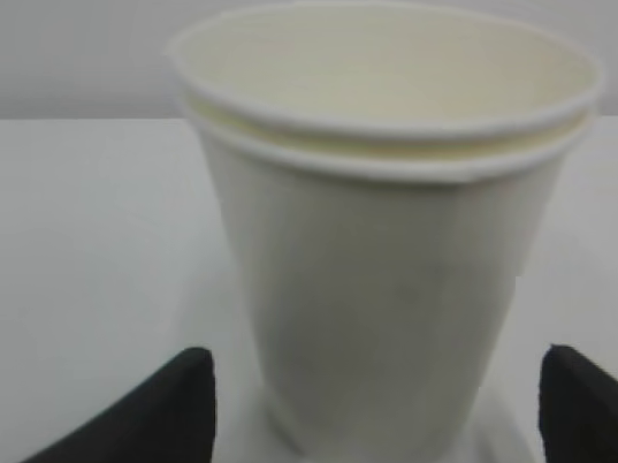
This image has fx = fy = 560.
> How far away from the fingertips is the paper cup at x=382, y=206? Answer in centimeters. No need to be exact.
about 6 centimetres
